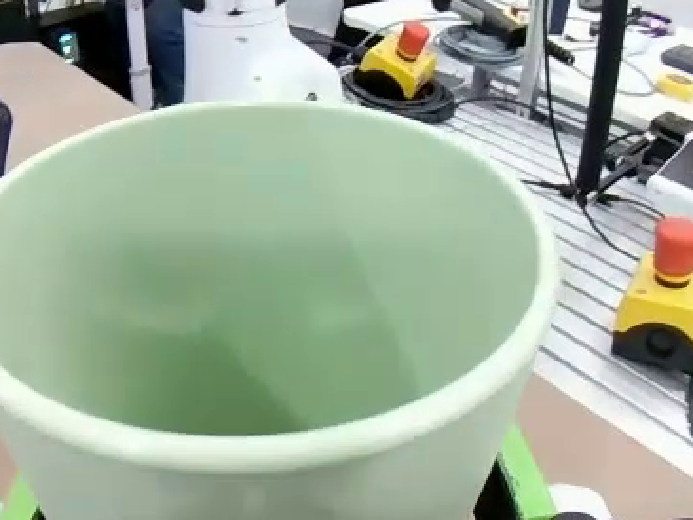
Input: Which is at a greater distance from the camera, point [610, 67] or point [247, 272]? Use a full sentence.
Output: Comparing point [610, 67] with point [247, 272], the object at greater depth is point [610, 67].
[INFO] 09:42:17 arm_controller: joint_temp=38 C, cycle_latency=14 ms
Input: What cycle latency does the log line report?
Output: 14 ms
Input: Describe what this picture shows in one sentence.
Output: A pale green, empty cup-like container fills the foreground between green gripper fingers, with a workspace behind it holding yellow boxes with red buttons, black cables and white equipment.
Input: Is it point [133, 88] or point [549, 503] that's farther from the camera? Use a full sentence.
Output: Looking at point [133, 88] and point [549, 503], the one further back is point [133, 88].
Input: Find the depth of the tumbler at [242, 340]. Report lengths in inches. Use a full sentence.
Output: The distance from the camera to the tumbler at [242, 340] comes out to 5.8 inches.
Input: farther from camera: point [661, 73] or point [673, 262]? Use a full sentence.
Output: Of point [661, 73] and point [673, 262], the more remote from the camera is point [661, 73].
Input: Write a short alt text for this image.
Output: Close-up of a pale green cup in front of a cluttered robotics workspace.
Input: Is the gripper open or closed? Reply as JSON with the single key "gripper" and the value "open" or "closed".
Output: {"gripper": "open"}
